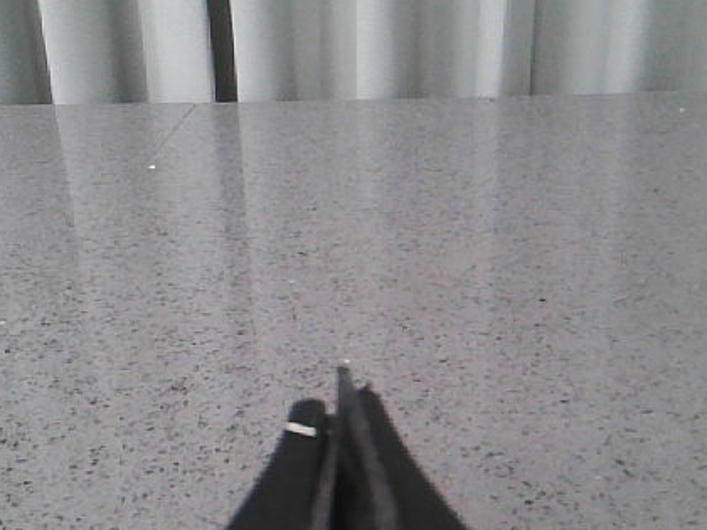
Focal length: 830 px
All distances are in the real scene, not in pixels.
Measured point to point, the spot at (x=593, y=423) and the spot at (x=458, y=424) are 47 mm apart.
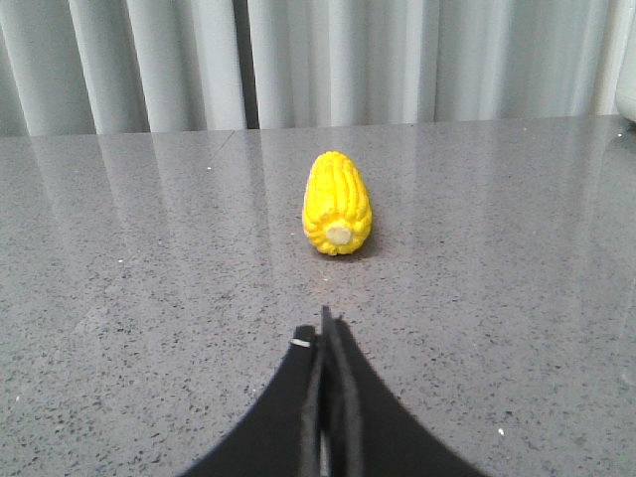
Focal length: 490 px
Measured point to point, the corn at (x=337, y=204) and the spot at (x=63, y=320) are 190 mm apart.
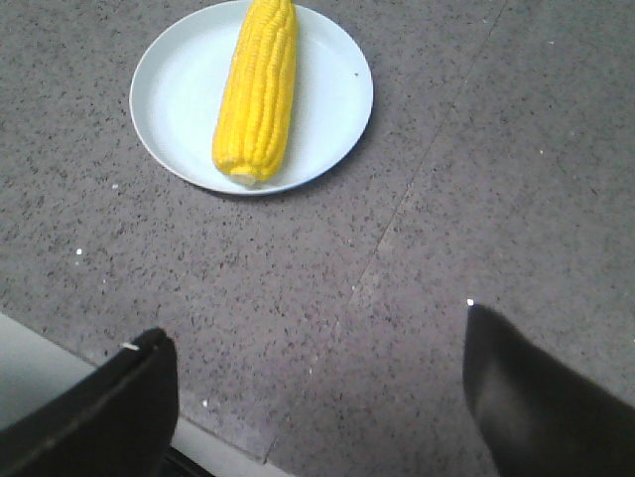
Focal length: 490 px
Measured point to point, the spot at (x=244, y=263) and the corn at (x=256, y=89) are 122 mm apart.
